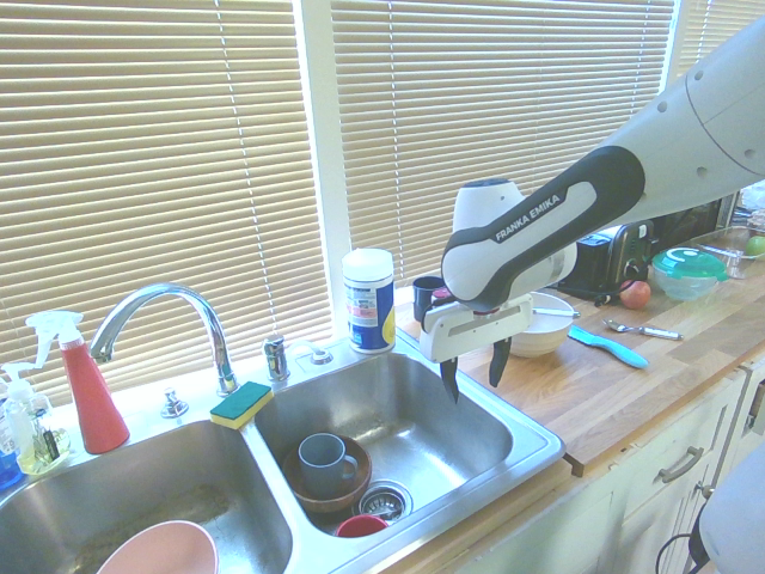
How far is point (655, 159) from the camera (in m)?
0.387
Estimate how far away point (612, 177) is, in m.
0.398
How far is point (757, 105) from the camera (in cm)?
33.3
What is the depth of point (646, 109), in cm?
40.6
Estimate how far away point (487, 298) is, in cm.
52.6
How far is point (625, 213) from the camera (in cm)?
40.9
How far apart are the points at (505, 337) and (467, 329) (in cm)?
9.3
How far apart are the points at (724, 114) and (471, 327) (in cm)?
42.0
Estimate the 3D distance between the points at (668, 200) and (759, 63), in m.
0.110
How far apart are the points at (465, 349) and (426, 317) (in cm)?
9.2
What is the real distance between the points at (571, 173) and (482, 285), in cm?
15.1
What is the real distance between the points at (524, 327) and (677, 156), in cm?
41.7
